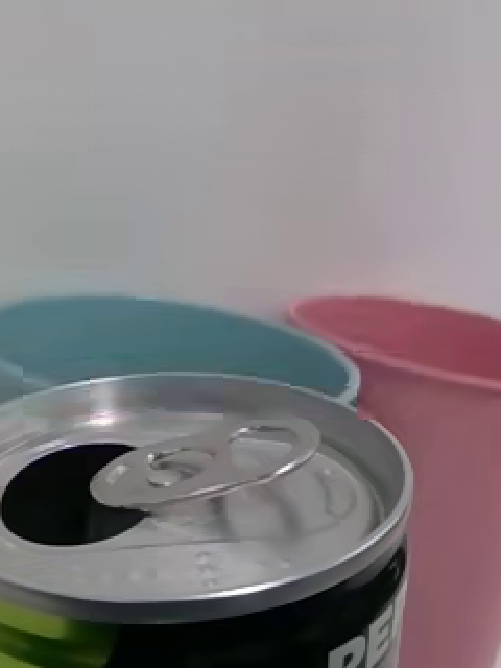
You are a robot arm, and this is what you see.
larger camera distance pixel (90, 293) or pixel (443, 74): pixel (443, 74)
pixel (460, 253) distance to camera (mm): 557
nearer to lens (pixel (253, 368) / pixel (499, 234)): pixel (253, 368)
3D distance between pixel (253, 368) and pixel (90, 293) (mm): 91
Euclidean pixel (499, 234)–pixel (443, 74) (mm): 121
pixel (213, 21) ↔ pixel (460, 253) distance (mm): 232
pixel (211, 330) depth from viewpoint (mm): 427
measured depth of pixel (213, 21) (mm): 415
